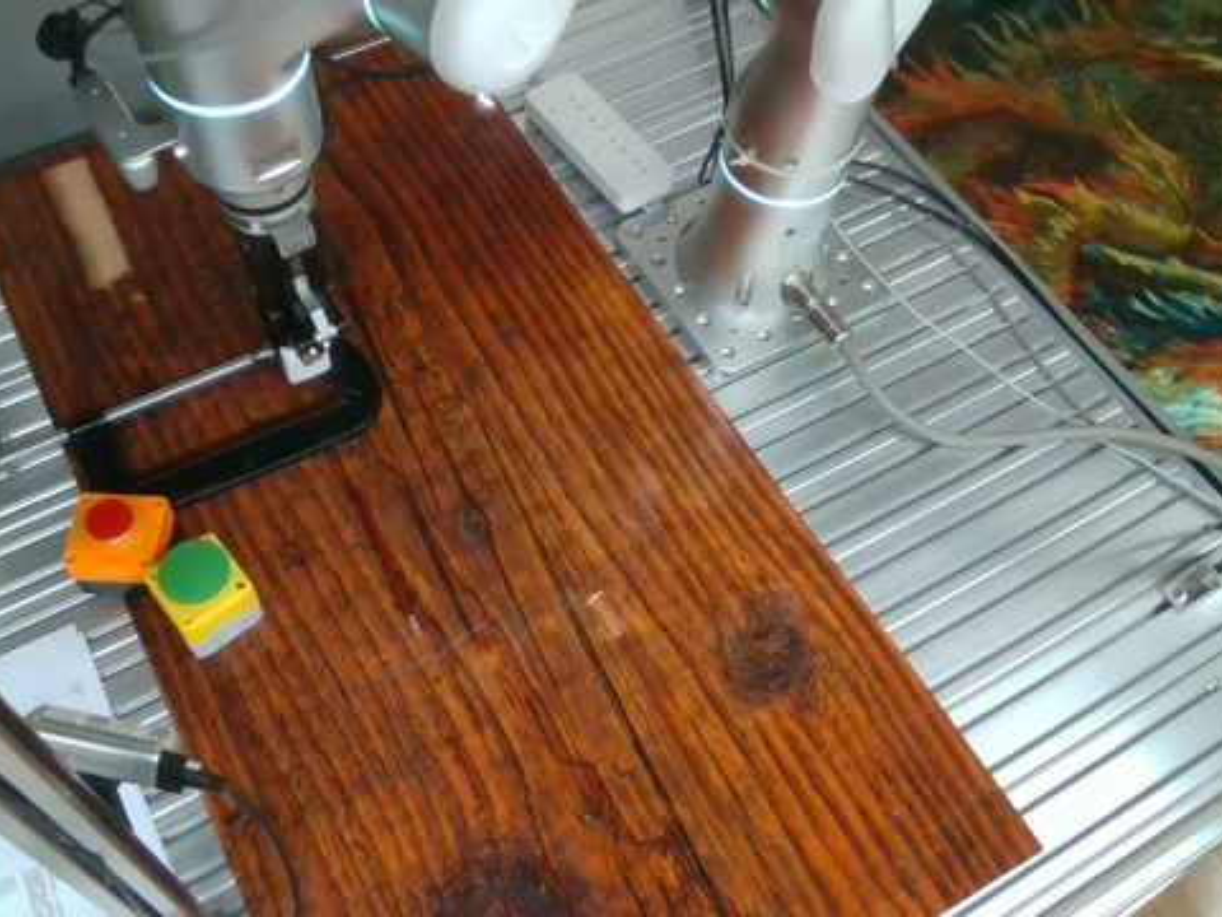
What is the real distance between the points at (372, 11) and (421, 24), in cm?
4.7
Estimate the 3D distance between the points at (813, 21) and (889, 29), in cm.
7.0
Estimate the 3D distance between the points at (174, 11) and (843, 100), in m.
0.595
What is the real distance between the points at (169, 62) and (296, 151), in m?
0.106
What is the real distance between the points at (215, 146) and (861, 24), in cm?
51.6
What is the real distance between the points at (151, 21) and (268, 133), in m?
0.101
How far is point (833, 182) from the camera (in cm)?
110.3
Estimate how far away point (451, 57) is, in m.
0.651
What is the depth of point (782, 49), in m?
0.982
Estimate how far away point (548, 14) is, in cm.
66.6
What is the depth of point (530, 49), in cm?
67.7
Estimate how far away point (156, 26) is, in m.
0.658
